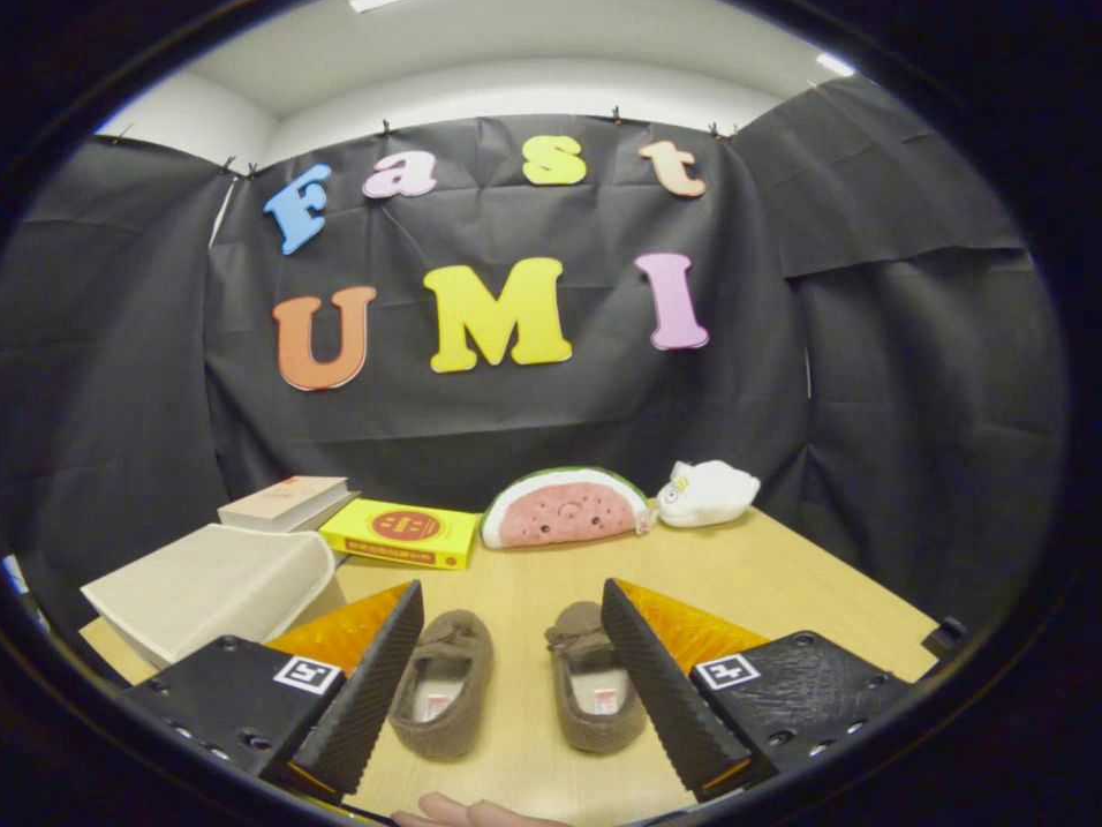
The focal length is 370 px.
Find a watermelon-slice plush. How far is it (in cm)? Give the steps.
Position in the image: (563, 506)
Endpoints: (485, 514), (647, 498)
Size in the image = sqrt((647 - 485)**2 + (514 - 498)**2) = 163 px
True size ~ 28.6 cm
Depth = focal length * true size / size in the image = 370 * 28.6 / 163 = 64.9 cm
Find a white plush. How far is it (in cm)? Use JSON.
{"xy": [704, 493], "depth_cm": 59.9}
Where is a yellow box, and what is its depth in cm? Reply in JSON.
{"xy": [404, 533], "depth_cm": 57.5}
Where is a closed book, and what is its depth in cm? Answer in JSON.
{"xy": [285, 502], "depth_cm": 57.8}
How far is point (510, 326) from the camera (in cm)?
90.6
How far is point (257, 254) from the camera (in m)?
0.906
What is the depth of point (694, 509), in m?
0.600
